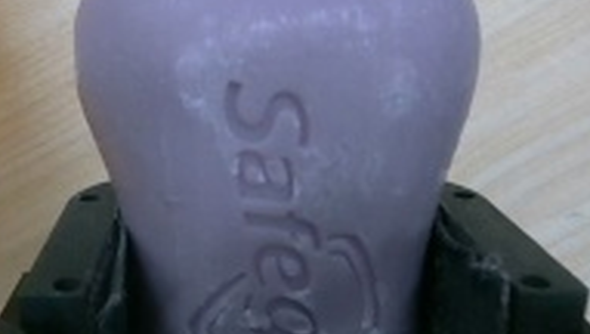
> Tell me the distance from the viewpoint to the purple soap bar at pixel [273, 122]. Give it in centimetres. No need to be exact.
7 cm.
> Measure the purple soap bar at pixel [273, 122] to the spot at [54, 168], straight line. Give it in centimetres. No need to be exact.
11 cm.
> How much distance lies between the spot at [267, 134] and the spot at [35, 326], point to point? Give it in centimetres. No need to be exact.
3 cm.
